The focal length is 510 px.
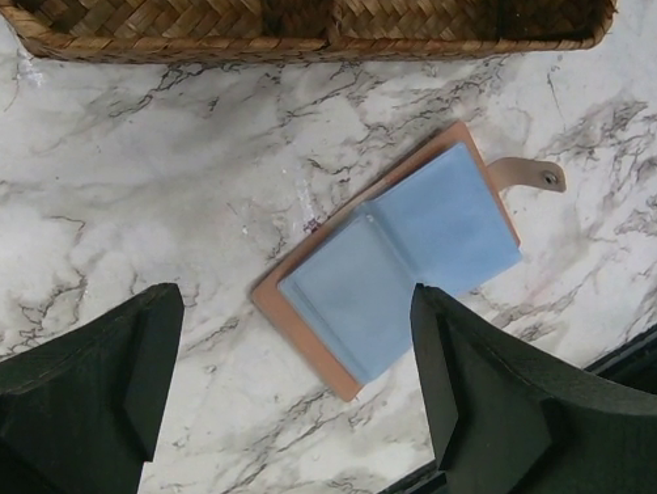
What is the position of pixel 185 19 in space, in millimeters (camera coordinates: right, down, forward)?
(-66, -105, 232)

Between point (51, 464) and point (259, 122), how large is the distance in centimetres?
20.8

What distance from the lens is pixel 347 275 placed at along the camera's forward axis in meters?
0.296

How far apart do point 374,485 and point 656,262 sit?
12.35 inches

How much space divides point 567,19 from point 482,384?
0.793 ft

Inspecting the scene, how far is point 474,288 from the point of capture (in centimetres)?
36.3

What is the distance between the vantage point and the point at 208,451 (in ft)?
0.982

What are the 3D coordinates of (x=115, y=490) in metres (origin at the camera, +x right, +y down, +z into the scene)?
(-0.044, 0.050, 0.105)

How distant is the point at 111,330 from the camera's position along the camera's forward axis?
105 millimetres

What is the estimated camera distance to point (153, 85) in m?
0.235

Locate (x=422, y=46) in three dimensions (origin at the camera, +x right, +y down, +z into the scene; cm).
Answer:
(3.7, -8.0, 20.4)

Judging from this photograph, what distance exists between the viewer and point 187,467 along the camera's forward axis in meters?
0.296

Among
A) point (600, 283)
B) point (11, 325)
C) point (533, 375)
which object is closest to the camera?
point (533, 375)

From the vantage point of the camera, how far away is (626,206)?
41.7cm

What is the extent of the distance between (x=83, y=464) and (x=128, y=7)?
0.200 m

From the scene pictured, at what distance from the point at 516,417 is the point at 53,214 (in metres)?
0.220

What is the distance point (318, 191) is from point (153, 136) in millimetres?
93

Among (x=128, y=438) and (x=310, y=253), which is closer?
(x=128, y=438)

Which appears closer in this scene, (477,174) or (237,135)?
(237,135)

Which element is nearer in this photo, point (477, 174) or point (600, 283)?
point (477, 174)

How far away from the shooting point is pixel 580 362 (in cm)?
44.3

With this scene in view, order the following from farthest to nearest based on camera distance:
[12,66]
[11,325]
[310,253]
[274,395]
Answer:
[274,395], [310,253], [11,325], [12,66]

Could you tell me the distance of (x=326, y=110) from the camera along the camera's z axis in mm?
278
